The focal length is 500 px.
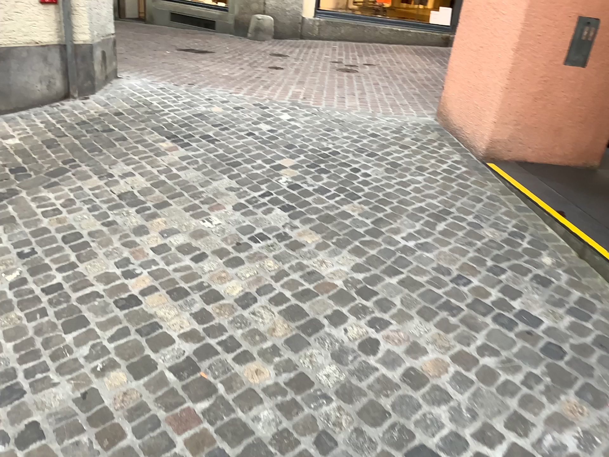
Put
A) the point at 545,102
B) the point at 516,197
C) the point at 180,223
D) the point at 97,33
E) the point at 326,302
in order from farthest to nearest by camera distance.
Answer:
the point at 97,33 → the point at 545,102 → the point at 516,197 → the point at 180,223 → the point at 326,302

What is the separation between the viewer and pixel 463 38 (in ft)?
13.1

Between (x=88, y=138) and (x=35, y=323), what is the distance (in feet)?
7.10

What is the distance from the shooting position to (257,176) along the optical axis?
3.32 m

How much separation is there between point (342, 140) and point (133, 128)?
1673mm

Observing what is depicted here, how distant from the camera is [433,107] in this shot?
4.95 m

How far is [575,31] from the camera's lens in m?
3.25

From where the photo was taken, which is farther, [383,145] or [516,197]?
[383,145]

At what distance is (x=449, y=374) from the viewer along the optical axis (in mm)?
1889

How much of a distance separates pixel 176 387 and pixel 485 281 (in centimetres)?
149

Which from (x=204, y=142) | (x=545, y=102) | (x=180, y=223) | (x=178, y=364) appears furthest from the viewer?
(x=204, y=142)

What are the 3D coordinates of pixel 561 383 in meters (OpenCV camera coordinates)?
(0.97, 0.57, 1.87)

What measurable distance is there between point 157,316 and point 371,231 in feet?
4.04

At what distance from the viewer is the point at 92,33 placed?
432 cm

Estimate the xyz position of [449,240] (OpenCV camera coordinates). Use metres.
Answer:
(0.81, 0.06, 2.71)

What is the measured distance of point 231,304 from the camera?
221cm

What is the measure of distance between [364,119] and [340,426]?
3.26 metres

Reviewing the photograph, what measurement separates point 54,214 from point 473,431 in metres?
2.41

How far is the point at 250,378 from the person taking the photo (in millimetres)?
1844

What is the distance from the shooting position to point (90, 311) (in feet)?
7.00

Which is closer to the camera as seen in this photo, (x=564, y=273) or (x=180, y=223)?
(x=564, y=273)

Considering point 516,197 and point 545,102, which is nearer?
point 516,197

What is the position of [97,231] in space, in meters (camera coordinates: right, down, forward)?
(-1.08, 0.01, 2.70)
